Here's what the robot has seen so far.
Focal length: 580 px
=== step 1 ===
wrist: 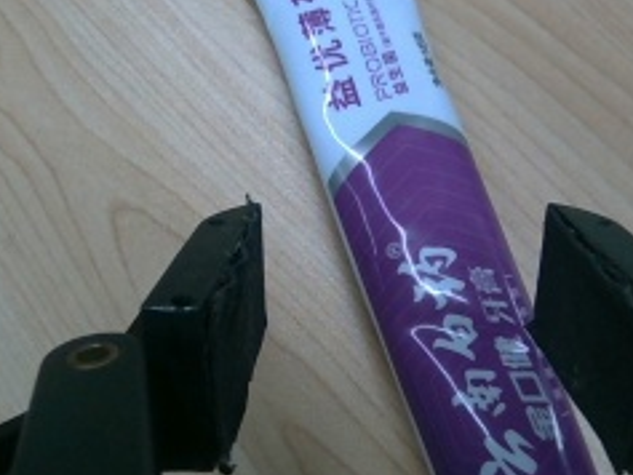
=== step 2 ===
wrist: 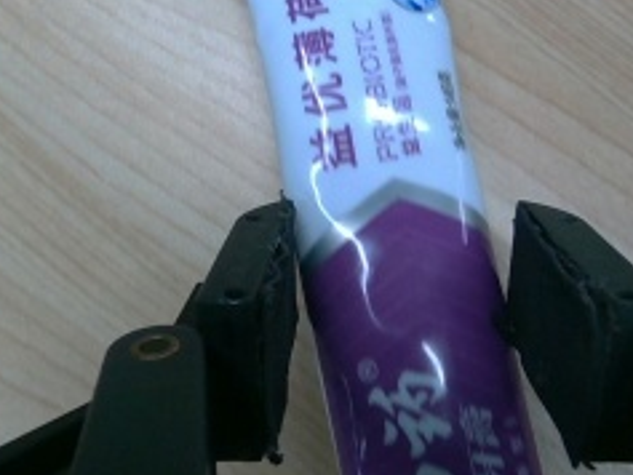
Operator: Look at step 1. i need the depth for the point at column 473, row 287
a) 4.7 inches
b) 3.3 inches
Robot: a) 4.7 inches
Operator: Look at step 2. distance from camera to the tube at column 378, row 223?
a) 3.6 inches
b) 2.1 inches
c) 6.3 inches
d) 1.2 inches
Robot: a) 3.6 inches
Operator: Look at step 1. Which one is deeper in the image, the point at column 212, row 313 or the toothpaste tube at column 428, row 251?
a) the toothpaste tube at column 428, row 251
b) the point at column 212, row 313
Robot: a) the toothpaste tube at column 428, row 251
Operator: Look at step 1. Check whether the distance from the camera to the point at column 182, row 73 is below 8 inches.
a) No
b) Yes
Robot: b) Yes
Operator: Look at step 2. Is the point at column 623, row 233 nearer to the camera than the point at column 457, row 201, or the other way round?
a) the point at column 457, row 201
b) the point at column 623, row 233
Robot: a) the point at column 457, row 201
